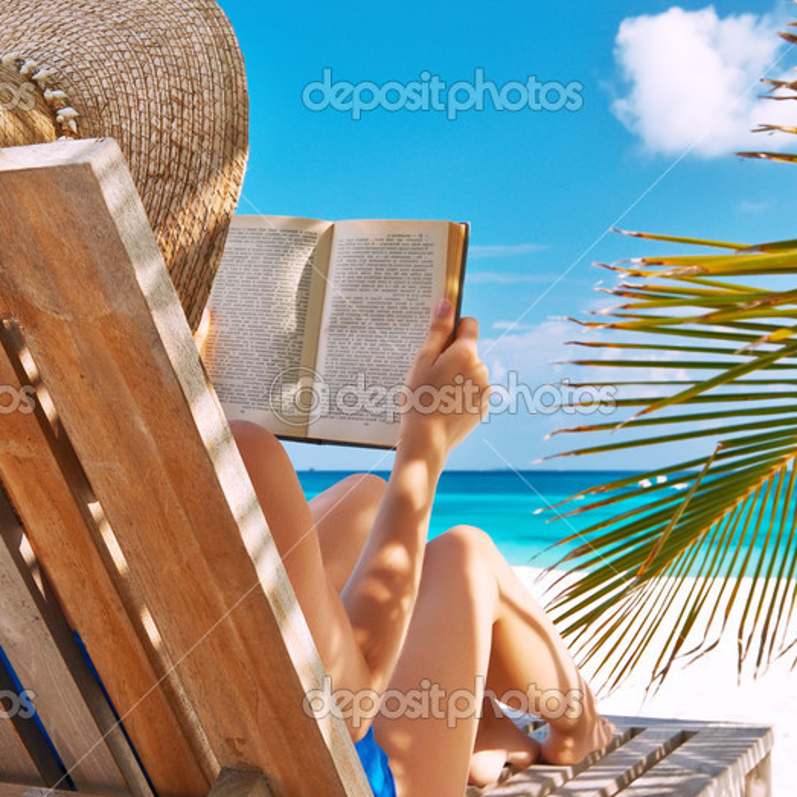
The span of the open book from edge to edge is 0.9 ft.
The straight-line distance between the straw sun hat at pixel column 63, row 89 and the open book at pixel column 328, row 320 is 1.1 ft.
